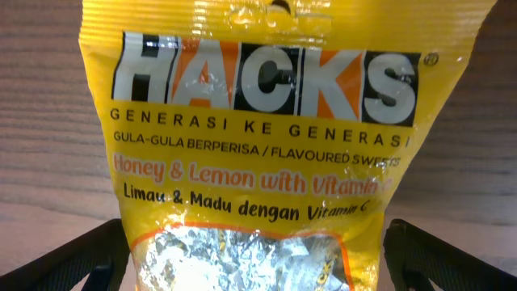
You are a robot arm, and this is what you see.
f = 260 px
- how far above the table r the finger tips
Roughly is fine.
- 2 centimeters.
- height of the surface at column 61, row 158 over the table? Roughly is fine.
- 0 centimeters.
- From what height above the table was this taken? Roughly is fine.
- 10 centimeters.
